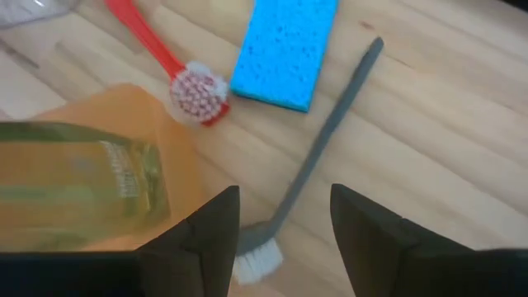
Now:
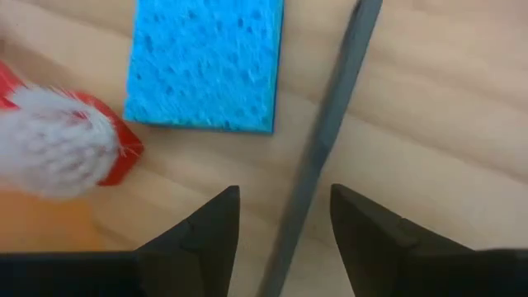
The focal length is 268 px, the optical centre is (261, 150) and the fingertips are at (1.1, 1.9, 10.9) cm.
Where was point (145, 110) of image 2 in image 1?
[242, 86]
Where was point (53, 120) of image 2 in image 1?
[201, 79]
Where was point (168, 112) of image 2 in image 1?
[255, 88]
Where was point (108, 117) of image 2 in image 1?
[226, 83]
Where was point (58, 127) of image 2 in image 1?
[203, 83]
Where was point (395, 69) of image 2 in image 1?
[380, 91]
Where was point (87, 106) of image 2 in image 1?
[217, 75]
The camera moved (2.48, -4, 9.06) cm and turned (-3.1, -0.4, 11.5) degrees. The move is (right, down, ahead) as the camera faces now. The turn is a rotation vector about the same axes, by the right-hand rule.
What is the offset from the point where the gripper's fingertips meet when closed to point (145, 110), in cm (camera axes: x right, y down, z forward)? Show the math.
Same point in image 1: (242, 86)
Lens distortion: small
Corrected for the turn = (242, 86) rotated by (3.1, 0.4, -11.5) degrees = (230, 76)
Shift in x = 230 − 145 = 85 px
Pixels from centre = 230 − 261 = -31 px
Depth = (focal length × move right − pixels from centre × move ahead) ÷ shift = (268 × 2.48 − (-31) × 9.06) ÷ 85 = (664.64 − (-280.86)) ÷ 85 = 945.5 ÷ 85 = 11.1 cm
Right of the camera = (x − centre x) × depth ÷ focal length = (145 − 261) × 11.1 ÷ 268 = -4.8 cm
Down from the camera = (y − centre y) × depth ÷ focal length = (110 − 150) × 11.1 ÷ 268 = -1.7 cm
Offset = (right, down, depth) − fingertips = (-4.8, -1.7, 11.1) − (1.1, 1.9, 10.9) = (-5.9, -3.6, 0.2) cm
If I closed now, would that point be between the fingertips? no
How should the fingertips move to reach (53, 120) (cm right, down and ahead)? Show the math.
Same point in image 1: (201, 79)
Lens distortion: small
Corrected for the turn = (201, 79) rotated by (3.1, 0.4, -11.5) degrees = (188, 77)
Shift in x = 188 − 53 = 135 px
Pixels from centre = 188 − 261 = -73 px
Depth = (focal length × move right − pixels from centre × move ahead) ÷ shift = (268 × 2.48 − (-73) × 9.06) ÷ 135 = (664.64 − (-661.38)) ÷ 135 = 1326.02 ÷ 135 = 9.8 cm
Right of the camera ≈ -7.8 cm
Down from the camera ≈ -1.1 cm
Offset = (right, down, depth) − fingertips = (-7.8, -1.1, 9.8) − (1.1, 1.9, 10.9) = (-8.9, -3.0, -1.1) cm
If I closed now, would that point be between the fingertips? no
